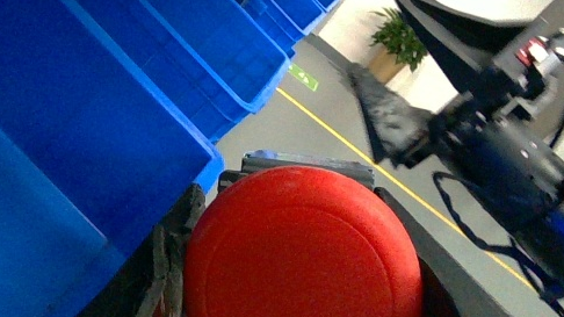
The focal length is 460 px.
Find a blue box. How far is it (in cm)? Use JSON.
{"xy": [85, 94], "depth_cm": 46.5}
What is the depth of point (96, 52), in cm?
44.8
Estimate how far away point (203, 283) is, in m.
0.073
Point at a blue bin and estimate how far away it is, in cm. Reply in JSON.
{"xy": [214, 34], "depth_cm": 90.9}
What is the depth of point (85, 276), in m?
0.444
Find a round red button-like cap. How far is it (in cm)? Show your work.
Pixel: (304, 278)
Endpoints: (185, 268), (419, 268)
Apparent span = 419 − 185 = 234 px
Actual span ≈ 3.6 cm
Depth = focal length × actual span ÷ apparent span = 460 × 3.6 ÷ 234 = 7.1 cm
